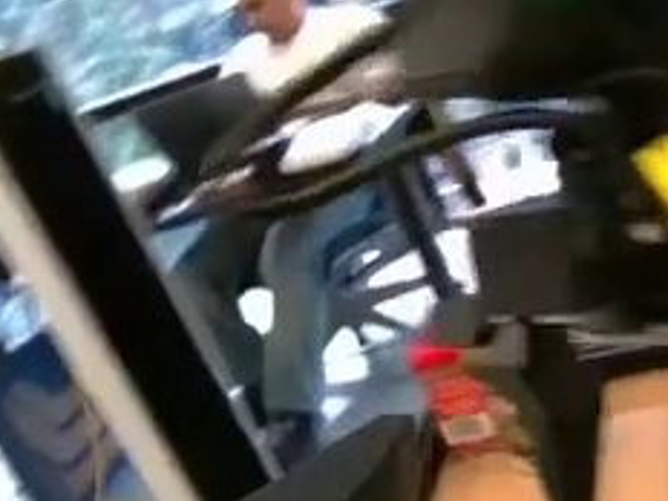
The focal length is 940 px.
From the viewpoint of this photo, point [38, 257] is 1.3 metres away.
Between point [211, 309] and point [496, 10], the one more in the foreground is point [496, 10].
Measured in 3D, the distance from point [496, 10] to point [151, 286] is 1.1 metres.
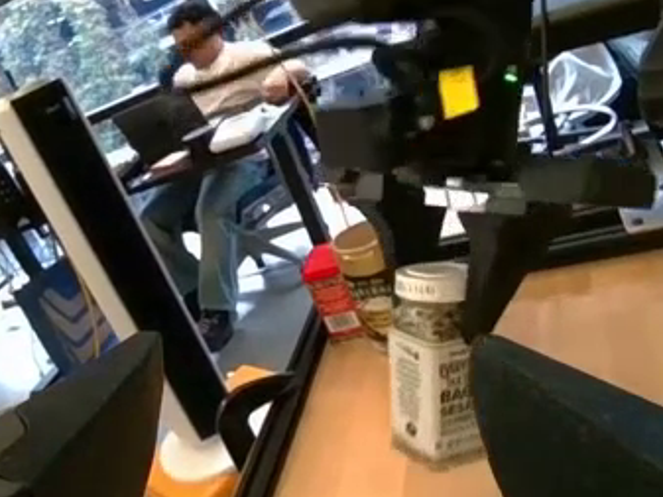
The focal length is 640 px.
From the viewpoint of this photo, point [18, 293] is 2.5 metres away.
Between point [213, 309] and point [154, 30], the one more in the foreground is point [213, 309].
Measured in 3D, the distance from point [99, 160] to point [276, 95] is 1.2 metres.
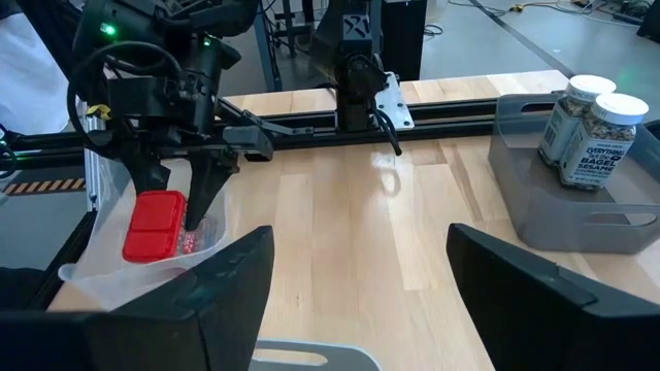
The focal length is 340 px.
From the viewpoint of this photo, point [604, 131] is 0.4 metres away.
Between point [568, 65] and point [75, 257], the one more in the foreground is point [75, 257].
Measured in 3D, the distance from point [75, 257] to point [604, 131] is 0.6 metres.
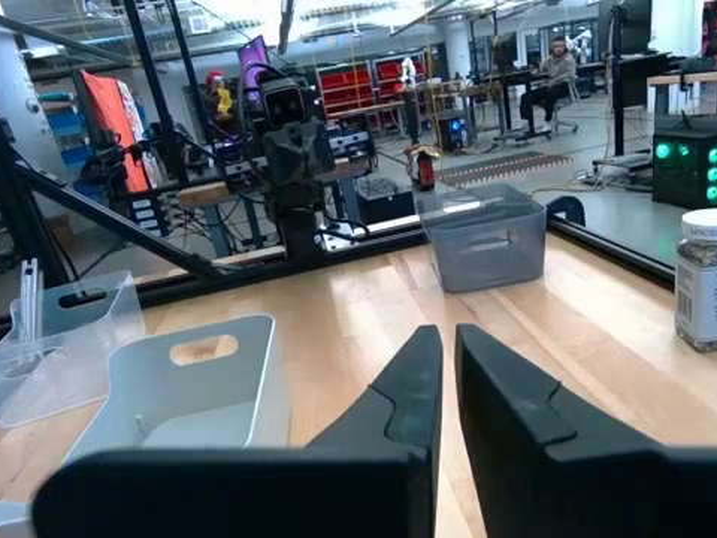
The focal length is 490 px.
From the viewpoint of this photo, point [338, 235] is 0.8 metres away.
Measured in 3D, the distance from point [586, 23] to point [392, 76] is 2.0 metres.
